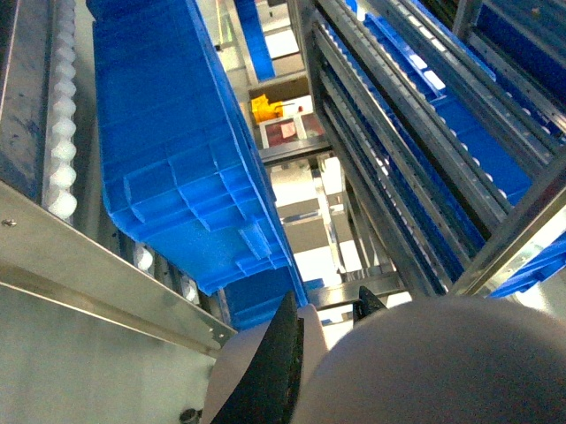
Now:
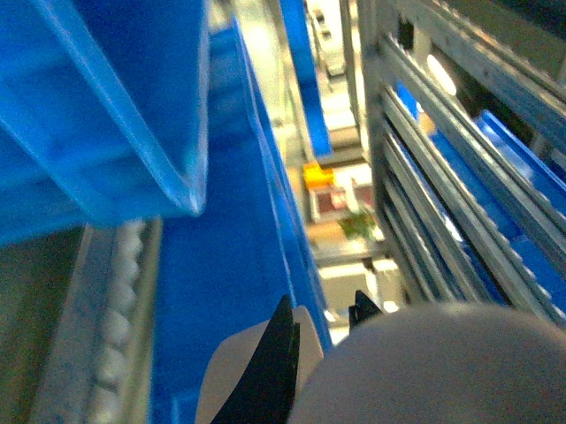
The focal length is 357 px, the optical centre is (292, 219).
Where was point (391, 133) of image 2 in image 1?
[321, 19]
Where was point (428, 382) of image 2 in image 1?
on the gripper
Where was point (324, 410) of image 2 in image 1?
on the gripper
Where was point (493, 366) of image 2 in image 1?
on the gripper
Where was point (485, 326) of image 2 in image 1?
on the gripper
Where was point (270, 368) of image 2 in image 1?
on the gripper
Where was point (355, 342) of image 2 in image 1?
on the gripper
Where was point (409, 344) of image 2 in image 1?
on the gripper
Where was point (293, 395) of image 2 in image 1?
on the gripper
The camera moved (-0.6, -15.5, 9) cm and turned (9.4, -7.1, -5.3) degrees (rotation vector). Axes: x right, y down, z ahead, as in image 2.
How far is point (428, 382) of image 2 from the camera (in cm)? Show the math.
Match in image 1: it moves with the camera, so can't triangulate
Depth ≈ 6.2 cm
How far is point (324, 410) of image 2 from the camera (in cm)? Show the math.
Match in image 1: it moves with the camera, so can't triangulate
Depth ≈ 6.5 cm
